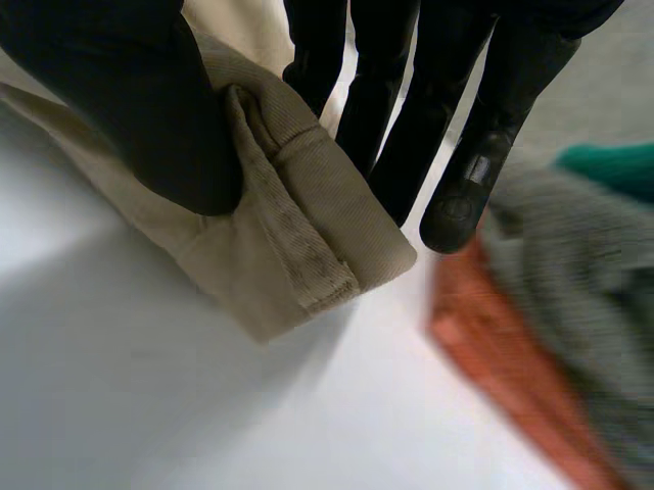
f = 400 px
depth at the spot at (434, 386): 21.8 centimeters.
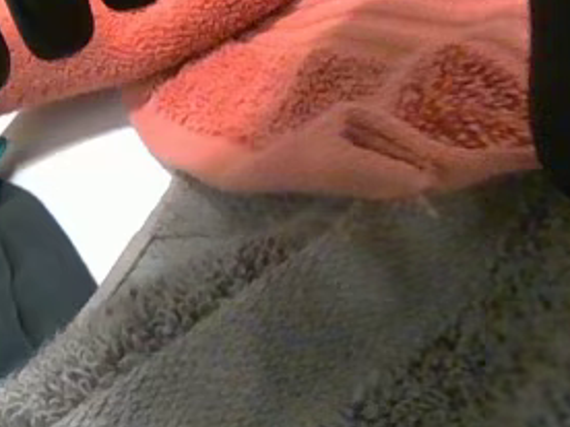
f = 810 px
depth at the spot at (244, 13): 26.2 centimeters.
